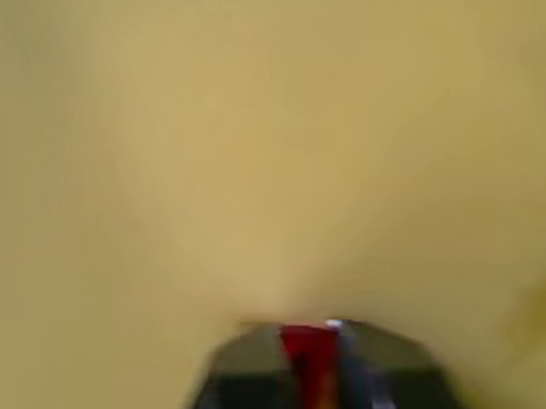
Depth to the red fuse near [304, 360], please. 0.095 meters
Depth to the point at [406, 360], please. 0.087 meters
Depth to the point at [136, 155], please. 0.121 meters
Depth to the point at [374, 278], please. 0.097 meters
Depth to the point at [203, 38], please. 0.120 meters
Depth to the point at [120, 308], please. 0.115 meters
